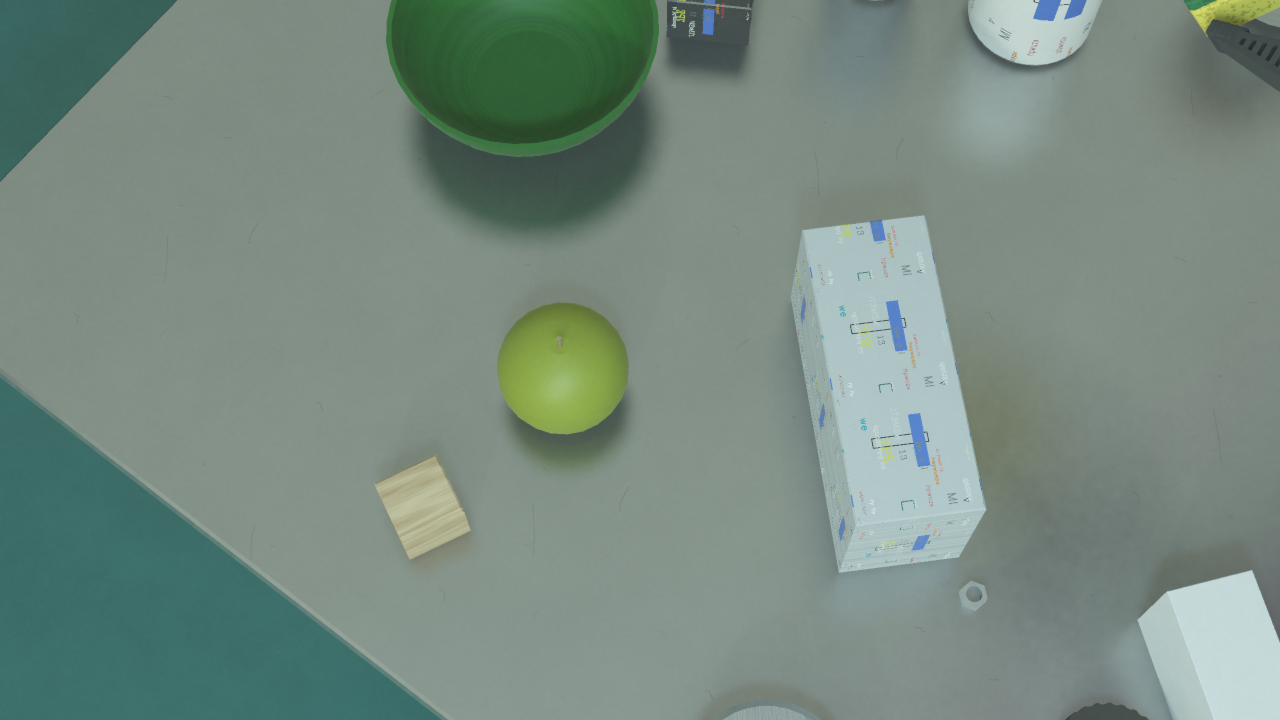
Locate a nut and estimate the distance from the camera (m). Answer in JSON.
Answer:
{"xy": [974, 587], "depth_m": 0.968}

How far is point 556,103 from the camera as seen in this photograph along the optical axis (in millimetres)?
1076

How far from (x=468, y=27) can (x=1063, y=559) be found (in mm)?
459

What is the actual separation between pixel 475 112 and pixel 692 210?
14.0 cm

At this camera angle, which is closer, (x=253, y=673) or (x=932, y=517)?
(x=932, y=517)

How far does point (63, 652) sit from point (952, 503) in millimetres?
1126

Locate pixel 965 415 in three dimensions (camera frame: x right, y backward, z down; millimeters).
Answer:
(162, -913, 28)

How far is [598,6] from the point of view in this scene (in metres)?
1.082

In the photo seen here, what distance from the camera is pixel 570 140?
100.9 cm

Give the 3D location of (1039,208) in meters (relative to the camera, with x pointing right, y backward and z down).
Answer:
(0.229, -1.054, -0.087)

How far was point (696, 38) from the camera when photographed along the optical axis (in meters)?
1.093

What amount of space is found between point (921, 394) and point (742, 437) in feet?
0.406

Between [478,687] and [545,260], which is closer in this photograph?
[478,687]

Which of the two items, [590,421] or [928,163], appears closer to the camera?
[590,421]

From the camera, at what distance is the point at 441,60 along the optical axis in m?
1.076

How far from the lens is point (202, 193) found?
106.1 cm

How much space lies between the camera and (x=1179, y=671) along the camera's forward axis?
91.9 centimetres

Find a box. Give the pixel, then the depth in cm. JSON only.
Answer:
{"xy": [884, 394], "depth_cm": 91.7}

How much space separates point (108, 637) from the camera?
175.7cm
